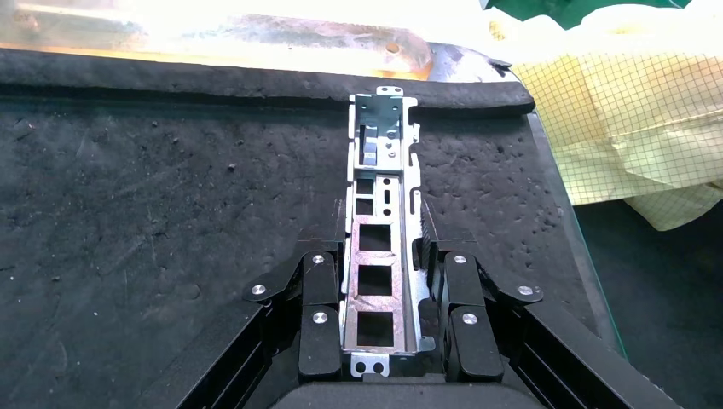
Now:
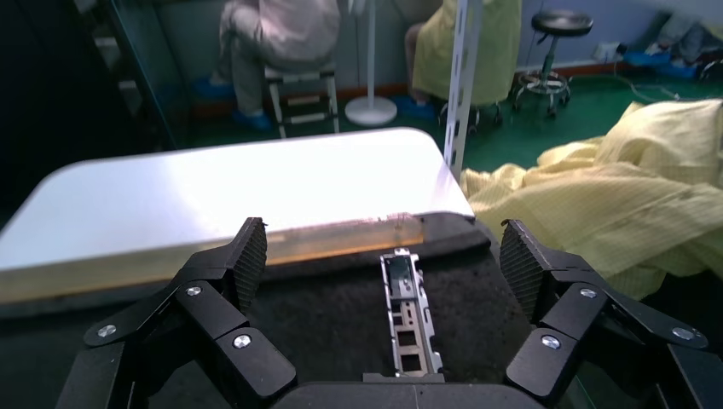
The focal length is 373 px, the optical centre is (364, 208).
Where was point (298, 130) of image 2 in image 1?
out of view
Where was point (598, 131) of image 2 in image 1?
hidden
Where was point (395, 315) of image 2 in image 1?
[361, 197]
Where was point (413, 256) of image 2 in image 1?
[409, 101]
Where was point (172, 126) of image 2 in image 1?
out of view
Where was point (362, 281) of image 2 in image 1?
[316, 127]
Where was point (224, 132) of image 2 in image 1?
out of view
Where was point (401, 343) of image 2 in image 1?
[364, 246]
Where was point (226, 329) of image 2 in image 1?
on the gripper
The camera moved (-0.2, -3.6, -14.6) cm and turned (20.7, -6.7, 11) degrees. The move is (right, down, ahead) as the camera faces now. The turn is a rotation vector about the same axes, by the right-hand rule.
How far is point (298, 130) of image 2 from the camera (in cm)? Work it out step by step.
In image 1: out of view, so can't triangulate
Depth by eye ≈ 221.0 cm
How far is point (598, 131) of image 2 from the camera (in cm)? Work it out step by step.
In image 1: hidden, so can't triangulate
Depth by eye ≈ 217.8 cm
